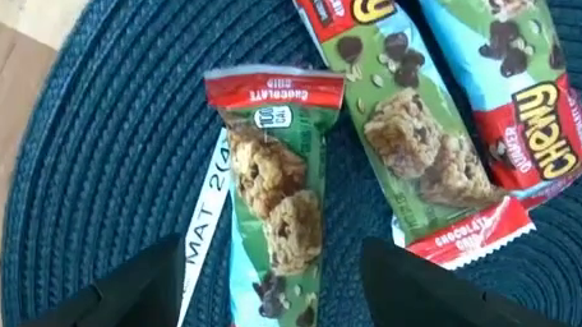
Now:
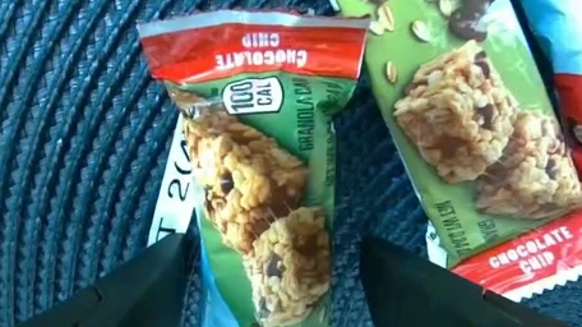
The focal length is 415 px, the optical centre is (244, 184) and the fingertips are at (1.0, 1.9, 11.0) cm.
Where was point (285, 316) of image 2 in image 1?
[289, 267]
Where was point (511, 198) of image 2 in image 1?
[443, 191]
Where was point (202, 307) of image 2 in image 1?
[230, 262]
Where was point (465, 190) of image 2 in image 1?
[412, 185]
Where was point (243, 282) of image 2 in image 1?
[262, 242]
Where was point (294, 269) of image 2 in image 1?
[296, 233]
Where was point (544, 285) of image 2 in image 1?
[471, 257]
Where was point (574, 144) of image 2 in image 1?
[491, 159]
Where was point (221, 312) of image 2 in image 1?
[245, 265]
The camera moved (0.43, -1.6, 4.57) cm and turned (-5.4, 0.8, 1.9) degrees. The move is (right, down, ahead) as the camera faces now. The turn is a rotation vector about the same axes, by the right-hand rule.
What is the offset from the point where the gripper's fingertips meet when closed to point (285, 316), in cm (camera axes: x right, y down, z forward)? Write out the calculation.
Match in image 1: (289, 267)
Lens distortion: small
With the camera's turn undone = (289, 267) rotated by (5.4, -0.8, -1.9) degrees = (285, 225)
Disparity in y = 225 - 316 = -91 px
Pixels from centre = 225 - 184 = 41 px
Depth = (focal length · move down - pixels from centre · move ahead) / disparity = (415 · (-1.6) - 41 · 4.57) / (-91) = (-664 - 187.37) / (-91) = -851.37 / (-91) = 9.4 cm
Right of the camera = (x - centre x) · depth / focal length = (285 - 244) · 9.4 / 415 = 0.9 cm
Down from the camera = (y - centre y) · depth / focal length = (316 - 184) · 9.4 / 415 = 3.0 cm
From the fingertips = (right, down, depth) - fingertips = (0.9, 3.0, 9.4) - (1.0, 1.9, 11.0) = (-0.1, 1.1, -1.6) cm
Is that point where the fingertips would close? yes
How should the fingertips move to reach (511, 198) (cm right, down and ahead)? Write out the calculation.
Match in image 1: (443, 191)
Lens distortion: small
With the camera's turn undone = (443, 191) rotated by (5.4, -0.8, -1.9) degrees = (436, 145)
Disparity in x = 436 - 511 = -75 px
Pixels from centre = 436 - 244 = 192 px
Depth = (focal length · move right - pixels from centre · move ahead) / disparity = (415 · 0.43 - 192 · 4.57) / (-75) = (178.45 - 877.44) / (-75) = -698.99 / (-75) = 9.3 cm
Right of the camera = (x - centre x) · depth / focal length = (511 - 244) · 9.3 / 415 = 6.0 cm
Down from the camera = (y - centre y) · depth / focal length = (198 - 184) · 9.3 / 415 = 0.3 cm
From the fingertips = (right, down, depth) - fingertips = (6.0, 0.3, 9.3) - (1.0, 1.9, 11.0) = (5.0, -1.6, -1.7) cm
Is that point where the fingertips would close? no
